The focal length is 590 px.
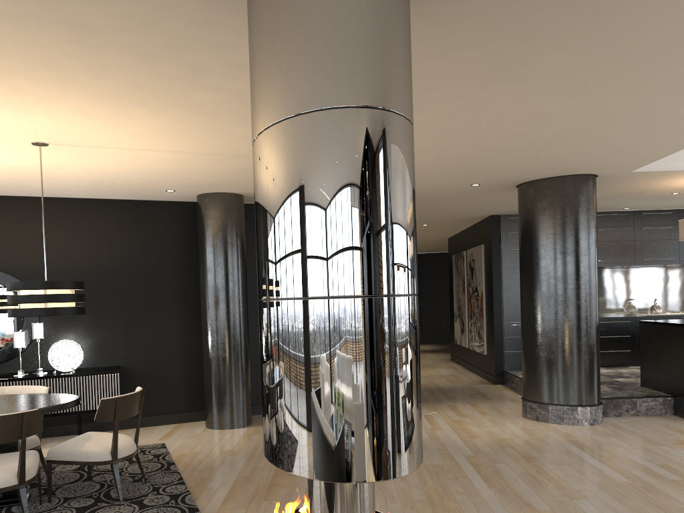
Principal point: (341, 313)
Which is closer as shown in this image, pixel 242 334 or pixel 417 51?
pixel 417 51

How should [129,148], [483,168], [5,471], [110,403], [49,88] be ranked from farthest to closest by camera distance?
1. [483,168]
2. [129,148]
3. [110,403]
4. [5,471]
5. [49,88]

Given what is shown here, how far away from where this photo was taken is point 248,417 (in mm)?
6997

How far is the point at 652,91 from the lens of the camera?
3.77 meters

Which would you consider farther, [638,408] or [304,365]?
[638,408]

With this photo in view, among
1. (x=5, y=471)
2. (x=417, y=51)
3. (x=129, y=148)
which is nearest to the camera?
(x=417, y=51)

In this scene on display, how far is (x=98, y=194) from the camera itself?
6627 mm

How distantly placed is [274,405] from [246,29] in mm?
1770

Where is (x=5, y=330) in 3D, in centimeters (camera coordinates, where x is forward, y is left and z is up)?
(653, 372, -20)

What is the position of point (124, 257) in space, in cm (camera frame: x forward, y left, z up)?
(701, 259, 66)

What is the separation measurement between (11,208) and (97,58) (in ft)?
14.2

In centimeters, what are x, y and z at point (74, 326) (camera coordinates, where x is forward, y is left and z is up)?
(681, 309, -15)

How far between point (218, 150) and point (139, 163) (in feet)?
2.77

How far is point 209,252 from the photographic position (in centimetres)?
679

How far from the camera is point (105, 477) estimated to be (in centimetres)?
503

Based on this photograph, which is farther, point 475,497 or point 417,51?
point 475,497

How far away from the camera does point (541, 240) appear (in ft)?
21.7

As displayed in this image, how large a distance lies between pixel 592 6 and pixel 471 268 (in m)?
8.34

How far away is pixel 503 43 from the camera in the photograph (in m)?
2.96

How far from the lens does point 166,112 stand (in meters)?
3.87

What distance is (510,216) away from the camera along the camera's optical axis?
372 inches

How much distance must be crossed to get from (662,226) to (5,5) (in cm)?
959

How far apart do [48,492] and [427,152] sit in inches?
162
